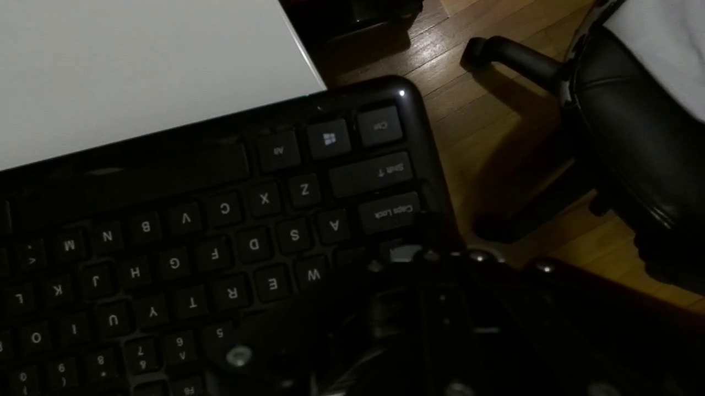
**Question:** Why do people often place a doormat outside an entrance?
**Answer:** A doormat allows people to wipe dirt and moisture from their shoes before entering.

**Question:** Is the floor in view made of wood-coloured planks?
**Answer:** Yes, it is.

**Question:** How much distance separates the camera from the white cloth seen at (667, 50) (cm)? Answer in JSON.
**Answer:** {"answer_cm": 45.4}

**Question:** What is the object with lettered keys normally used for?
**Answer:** Typing on a computer

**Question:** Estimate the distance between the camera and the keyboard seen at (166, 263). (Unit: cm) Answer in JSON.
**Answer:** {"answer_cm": 18.6}

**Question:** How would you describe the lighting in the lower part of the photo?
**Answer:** The lower part of the photo is dimly lit and quite dark.

